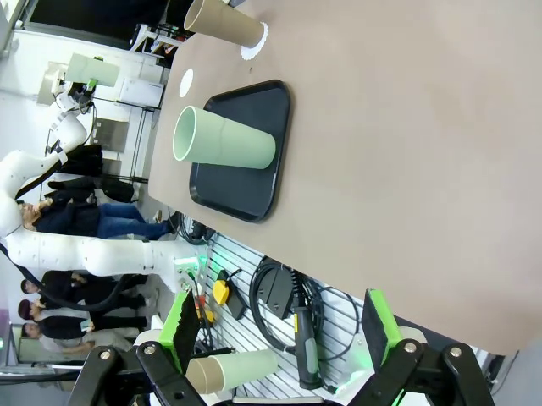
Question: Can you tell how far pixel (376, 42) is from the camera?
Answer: Relative to the camera, pixel (376, 42) sits at a depth of 375 millimeters.

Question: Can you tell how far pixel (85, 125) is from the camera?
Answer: Relative to the camera, pixel (85, 125) sits at a depth of 3506 millimeters.

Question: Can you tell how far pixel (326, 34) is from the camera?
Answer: Relative to the camera, pixel (326, 34) sits at a depth of 449 millimeters.

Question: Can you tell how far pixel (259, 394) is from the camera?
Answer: Relative to the camera, pixel (259, 394) sits at a depth of 724 millimeters.

